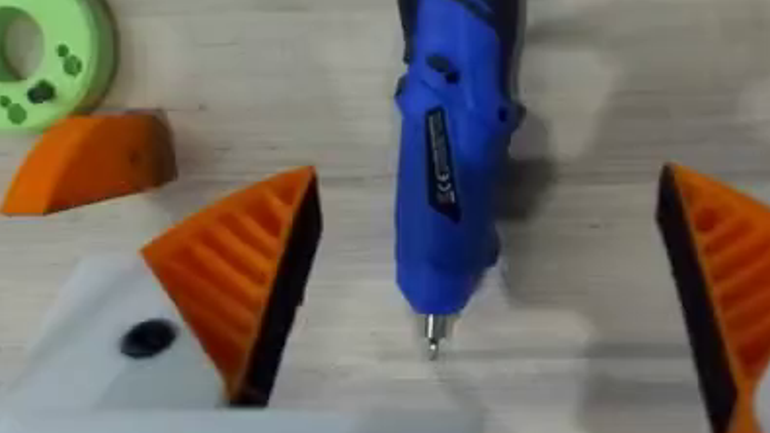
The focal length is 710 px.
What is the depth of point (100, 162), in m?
0.321
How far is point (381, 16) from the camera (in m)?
0.358
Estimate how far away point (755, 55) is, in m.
0.345
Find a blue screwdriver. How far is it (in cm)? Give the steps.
Position in the image: (455, 100)
Edge pixels: (400, 111), (522, 113)
Apparent size = √((522 − 400)² + (113 − 111)²) = 122 px
Real size ≈ 5.7 cm
Depth = focal length × real size ÷ apparent size = 710 × 5.7 ÷ 122 = 33.2 cm
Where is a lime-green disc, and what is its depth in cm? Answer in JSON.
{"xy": [20, 39], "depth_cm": 37.1}
